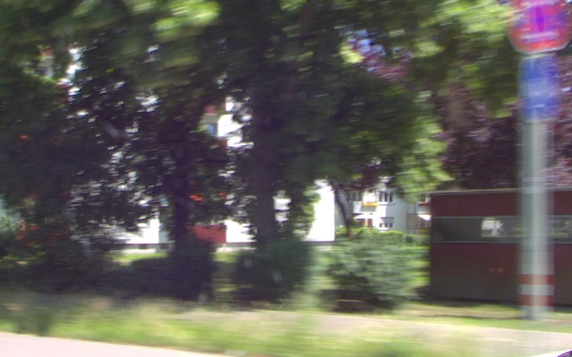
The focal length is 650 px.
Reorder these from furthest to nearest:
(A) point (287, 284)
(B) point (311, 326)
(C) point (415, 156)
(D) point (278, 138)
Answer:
(C) point (415, 156) → (D) point (278, 138) → (A) point (287, 284) → (B) point (311, 326)

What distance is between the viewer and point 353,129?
15.3 metres

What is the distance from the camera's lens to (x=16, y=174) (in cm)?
1344

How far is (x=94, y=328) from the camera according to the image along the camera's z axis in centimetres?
830

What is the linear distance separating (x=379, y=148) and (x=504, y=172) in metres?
8.56

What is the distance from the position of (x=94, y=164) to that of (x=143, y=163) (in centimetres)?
709

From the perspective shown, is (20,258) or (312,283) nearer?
(312,283)

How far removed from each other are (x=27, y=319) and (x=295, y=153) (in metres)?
6.72

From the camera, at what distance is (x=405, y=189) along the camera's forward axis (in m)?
16.5

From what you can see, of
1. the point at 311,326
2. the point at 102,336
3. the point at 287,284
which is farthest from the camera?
the point at 287,284

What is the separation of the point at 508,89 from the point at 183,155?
10214mm

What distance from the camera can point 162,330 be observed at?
25.9ft

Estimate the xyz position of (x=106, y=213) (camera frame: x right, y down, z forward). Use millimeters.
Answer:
(-3963, 724, 13908)

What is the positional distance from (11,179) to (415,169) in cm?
975

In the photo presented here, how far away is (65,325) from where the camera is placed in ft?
28.0

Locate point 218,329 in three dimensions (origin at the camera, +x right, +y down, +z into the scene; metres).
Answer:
(-0.83, 1.78, 7.78)

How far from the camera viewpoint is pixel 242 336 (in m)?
7.50

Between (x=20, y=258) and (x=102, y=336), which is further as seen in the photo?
(x=20, y=258)

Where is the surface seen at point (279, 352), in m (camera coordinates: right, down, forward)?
(-0.08, 1.88, 7.23)

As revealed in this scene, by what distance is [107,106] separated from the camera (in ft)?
77.2

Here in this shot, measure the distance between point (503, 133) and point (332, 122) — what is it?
9.30 m

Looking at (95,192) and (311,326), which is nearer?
(311,326)

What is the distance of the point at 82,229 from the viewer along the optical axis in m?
13.4
